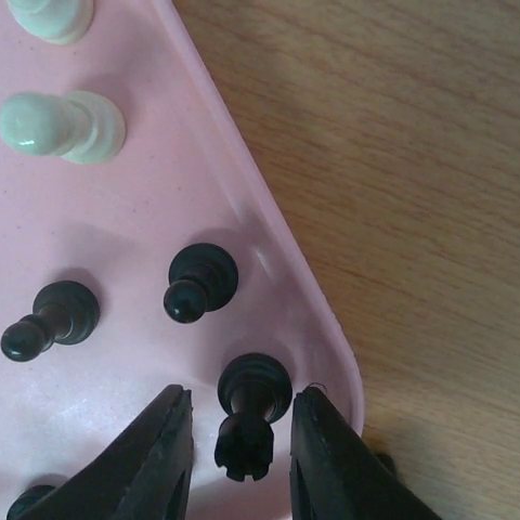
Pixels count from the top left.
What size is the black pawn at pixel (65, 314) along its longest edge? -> 2.3 cm
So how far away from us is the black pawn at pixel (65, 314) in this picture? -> 9.6 cm
